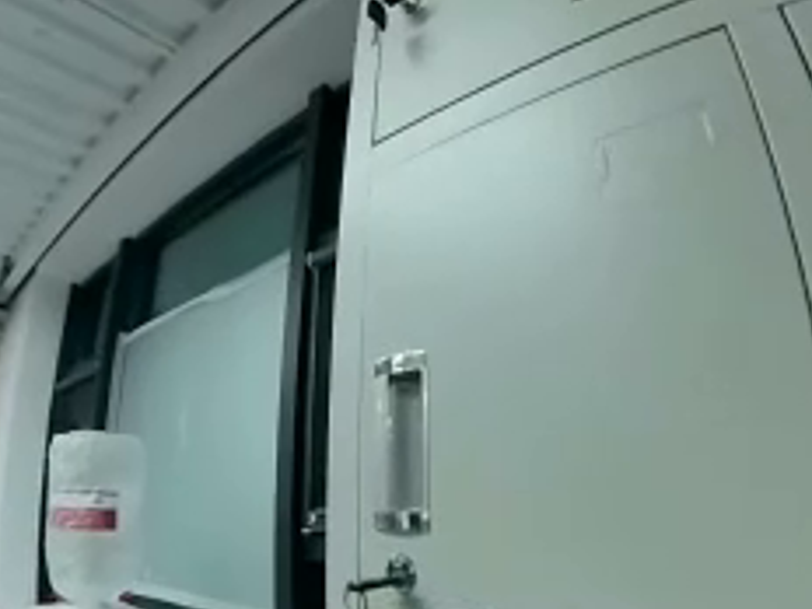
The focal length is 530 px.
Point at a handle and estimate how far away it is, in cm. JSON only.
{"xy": [404, 376], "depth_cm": 32.3}
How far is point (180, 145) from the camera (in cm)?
207.6
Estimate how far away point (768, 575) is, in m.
0.193
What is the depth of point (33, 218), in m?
2.934
